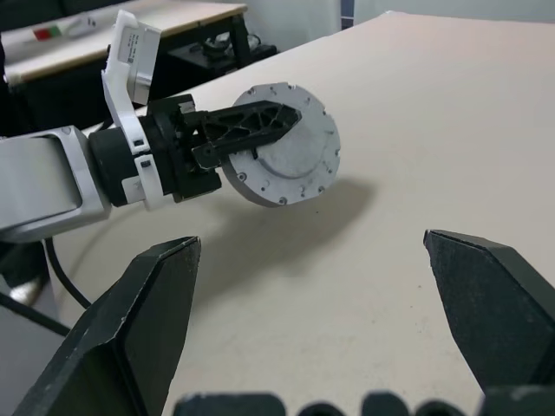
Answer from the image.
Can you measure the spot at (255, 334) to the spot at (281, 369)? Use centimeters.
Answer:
Just about 2.7 centimetres.
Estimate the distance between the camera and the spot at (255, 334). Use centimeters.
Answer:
I'd estimate 20.5 centimetres.
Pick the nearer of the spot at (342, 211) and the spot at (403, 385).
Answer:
Looks like the spot at (403, 385).
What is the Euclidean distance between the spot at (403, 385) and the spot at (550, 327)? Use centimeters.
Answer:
Just about 13.1 centimetres.
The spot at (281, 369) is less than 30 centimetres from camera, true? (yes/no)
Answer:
Yes.
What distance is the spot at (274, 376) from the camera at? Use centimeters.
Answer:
Maybe 18.4 centimetres.
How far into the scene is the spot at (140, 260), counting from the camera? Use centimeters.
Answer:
7.6 centimetres.
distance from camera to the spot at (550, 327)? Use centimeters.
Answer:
Looks like 5.9 centimetres.
